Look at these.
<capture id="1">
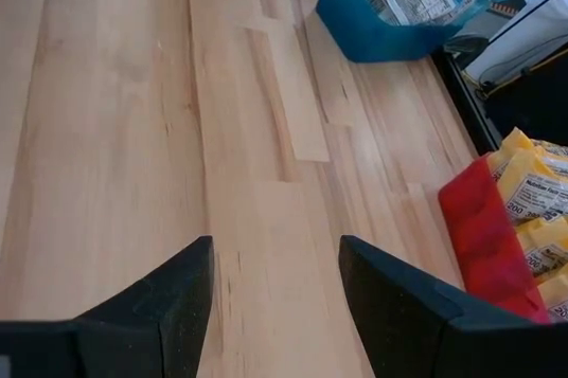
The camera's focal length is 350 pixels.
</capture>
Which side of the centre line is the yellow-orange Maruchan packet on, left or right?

Right

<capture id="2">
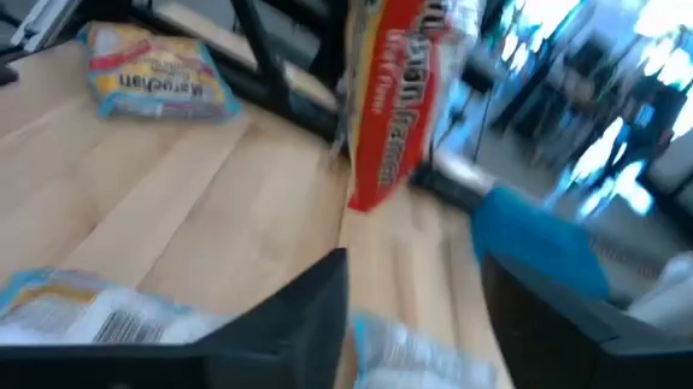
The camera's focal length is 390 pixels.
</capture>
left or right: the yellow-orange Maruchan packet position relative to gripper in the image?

Left

